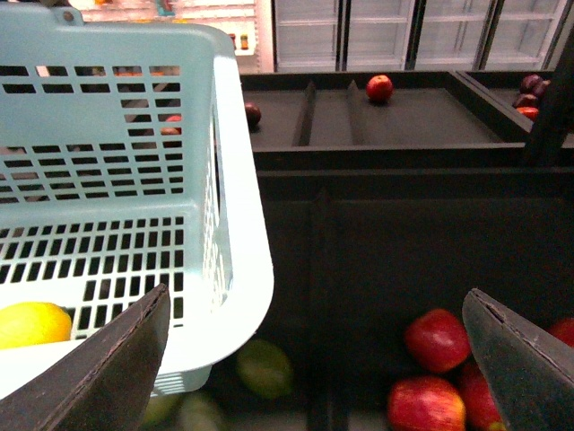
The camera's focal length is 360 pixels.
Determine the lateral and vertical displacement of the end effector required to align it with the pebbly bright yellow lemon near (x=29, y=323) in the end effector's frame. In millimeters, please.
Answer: 202 left, 130 down
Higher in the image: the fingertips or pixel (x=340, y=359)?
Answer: The fingertips.
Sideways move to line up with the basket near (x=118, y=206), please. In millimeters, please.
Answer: 200 left
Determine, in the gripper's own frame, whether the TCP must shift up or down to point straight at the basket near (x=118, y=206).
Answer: down
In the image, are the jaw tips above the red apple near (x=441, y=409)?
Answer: Yep.
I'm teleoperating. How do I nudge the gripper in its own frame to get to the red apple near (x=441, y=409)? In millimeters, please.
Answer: 162 right, 306 down, 158 forward
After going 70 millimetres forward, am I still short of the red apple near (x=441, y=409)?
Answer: Yep.
